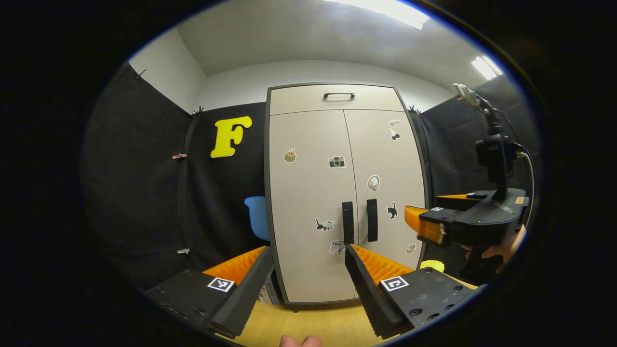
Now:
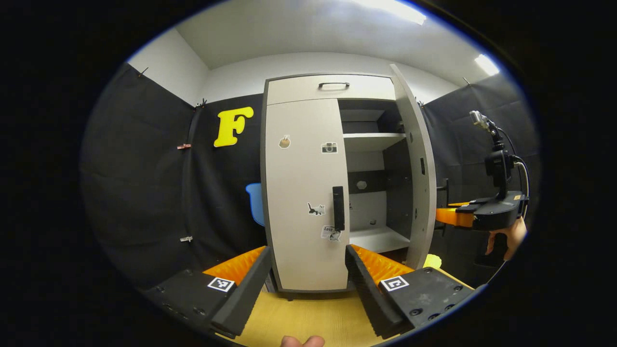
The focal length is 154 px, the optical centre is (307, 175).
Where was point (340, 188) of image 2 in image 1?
[350, 203]
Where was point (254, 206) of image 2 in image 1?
[254, 220]
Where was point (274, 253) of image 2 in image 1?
[280, 269]
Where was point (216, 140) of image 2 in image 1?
[213, 150]
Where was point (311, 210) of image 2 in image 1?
[319, 226]
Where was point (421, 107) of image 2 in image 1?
[418, 115]
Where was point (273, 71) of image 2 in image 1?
[273, 79]
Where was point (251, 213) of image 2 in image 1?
[250, 227]
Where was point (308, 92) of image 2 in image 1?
[313, 103]
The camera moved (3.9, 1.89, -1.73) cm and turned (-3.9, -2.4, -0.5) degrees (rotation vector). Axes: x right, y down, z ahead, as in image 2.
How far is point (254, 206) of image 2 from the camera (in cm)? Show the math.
In image 1: (254, 220)
Lens distortion: too large to triangulate
Depth ≈ 85.0 cm
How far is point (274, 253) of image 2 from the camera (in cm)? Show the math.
In image 1: (280, 269)
Lens distortion: too large to triangulate
Depth ≈ 46.4 cm
